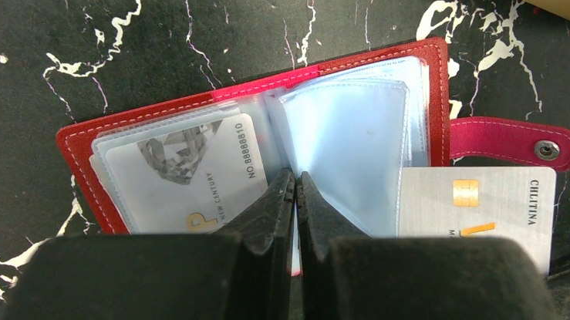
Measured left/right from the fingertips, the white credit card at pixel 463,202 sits 6.3 cm to the right.
